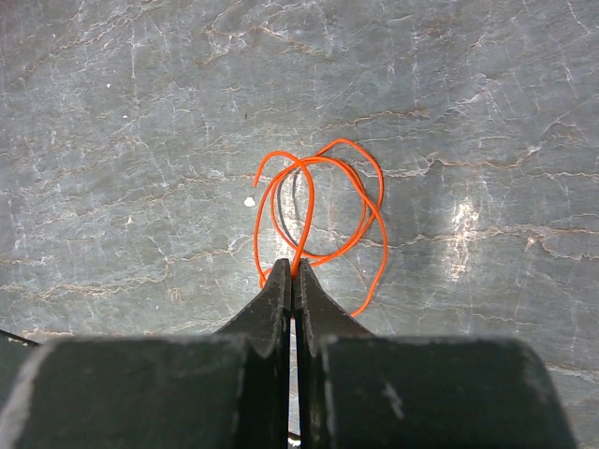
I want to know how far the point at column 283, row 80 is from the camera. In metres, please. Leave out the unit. 0.215
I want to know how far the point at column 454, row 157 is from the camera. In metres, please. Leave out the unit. 0.190
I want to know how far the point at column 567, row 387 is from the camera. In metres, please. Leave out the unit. 0.185
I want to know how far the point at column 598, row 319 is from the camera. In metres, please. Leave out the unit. 0.177
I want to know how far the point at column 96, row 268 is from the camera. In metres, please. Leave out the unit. 0.282
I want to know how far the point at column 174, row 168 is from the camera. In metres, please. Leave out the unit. 0.247
